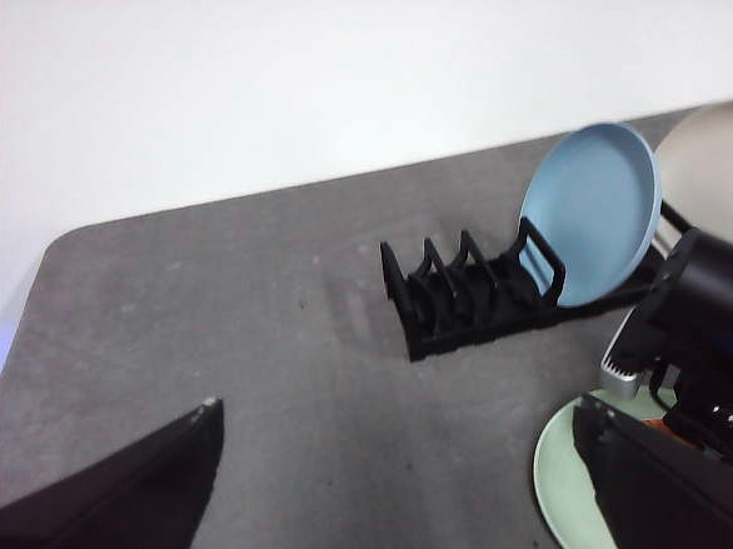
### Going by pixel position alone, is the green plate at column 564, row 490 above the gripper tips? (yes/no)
No.

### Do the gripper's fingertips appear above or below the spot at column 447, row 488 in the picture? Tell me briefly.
In the picture, the gripper's fingertips are above the spot at column 447, row 488.

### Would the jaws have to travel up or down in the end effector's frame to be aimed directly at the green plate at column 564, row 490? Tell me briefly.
Go down.

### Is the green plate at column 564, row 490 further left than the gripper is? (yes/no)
no

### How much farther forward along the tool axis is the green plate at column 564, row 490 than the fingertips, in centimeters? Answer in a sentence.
Moving straight along its axis, the tool tip reaches the level of the green plate at column 564, row 490 after 27.8 centimeters.

